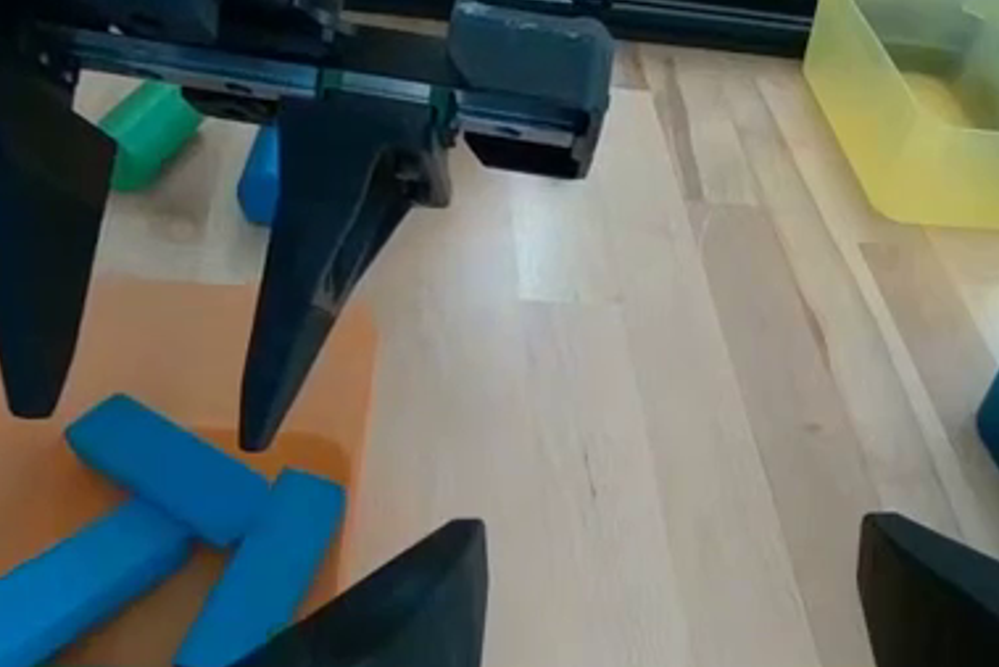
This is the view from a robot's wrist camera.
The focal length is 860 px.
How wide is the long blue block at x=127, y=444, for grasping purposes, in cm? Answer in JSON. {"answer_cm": 2.6}
